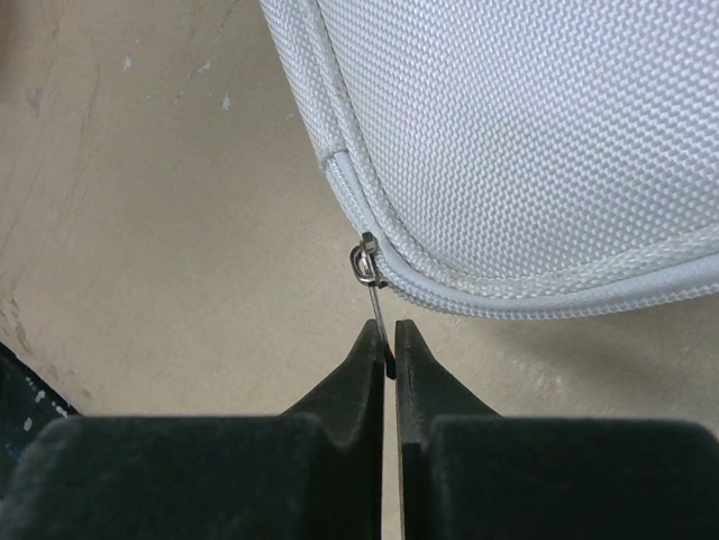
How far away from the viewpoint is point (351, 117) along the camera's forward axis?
11.8cm

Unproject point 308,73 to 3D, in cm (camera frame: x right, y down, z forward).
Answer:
(-1.2, -4.7, 11.9)

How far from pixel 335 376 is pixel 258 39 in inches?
7.30

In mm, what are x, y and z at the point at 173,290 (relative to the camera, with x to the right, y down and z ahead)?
(-102, 12, 278)

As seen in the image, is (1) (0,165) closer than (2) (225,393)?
No

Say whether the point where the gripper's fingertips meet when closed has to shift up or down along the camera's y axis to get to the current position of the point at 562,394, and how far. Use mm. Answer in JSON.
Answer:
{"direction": "down", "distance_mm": 31}

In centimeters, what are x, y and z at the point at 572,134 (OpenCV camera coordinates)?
(4.3, -2.7, 9.5)

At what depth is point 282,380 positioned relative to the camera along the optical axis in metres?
0.250

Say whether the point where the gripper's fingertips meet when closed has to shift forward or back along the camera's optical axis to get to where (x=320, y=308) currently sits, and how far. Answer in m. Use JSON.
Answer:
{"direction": "forward", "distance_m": 0.083}

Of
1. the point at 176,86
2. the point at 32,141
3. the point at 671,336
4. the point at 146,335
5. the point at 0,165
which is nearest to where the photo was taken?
the point at 671,336

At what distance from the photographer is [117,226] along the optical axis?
29.2 centimetres

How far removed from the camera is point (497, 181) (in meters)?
0.103

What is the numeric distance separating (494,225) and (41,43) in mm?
316

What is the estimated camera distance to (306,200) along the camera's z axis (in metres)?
0.227

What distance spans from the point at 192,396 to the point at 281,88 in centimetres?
17.5

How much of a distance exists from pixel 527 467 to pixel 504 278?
7.9cm

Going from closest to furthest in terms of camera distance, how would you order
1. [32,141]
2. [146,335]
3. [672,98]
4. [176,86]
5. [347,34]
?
1. [672,98]
2. [347,34]
3. [176,86]
4. [146,335]
5. [32,141]

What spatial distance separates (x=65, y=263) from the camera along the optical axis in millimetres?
321

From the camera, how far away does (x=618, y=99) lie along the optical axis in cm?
9.1

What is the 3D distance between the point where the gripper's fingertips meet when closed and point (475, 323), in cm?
6.1

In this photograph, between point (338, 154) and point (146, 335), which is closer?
point (338, 154)

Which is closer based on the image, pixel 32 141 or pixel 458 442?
pixel 458 442

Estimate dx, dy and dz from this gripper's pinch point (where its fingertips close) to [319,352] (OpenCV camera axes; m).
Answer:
(-0.029, 0.022, 0.087)

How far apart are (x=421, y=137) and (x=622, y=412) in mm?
134

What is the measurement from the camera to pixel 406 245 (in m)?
0.116

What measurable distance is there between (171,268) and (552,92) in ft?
0.762

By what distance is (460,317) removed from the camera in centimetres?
19.8
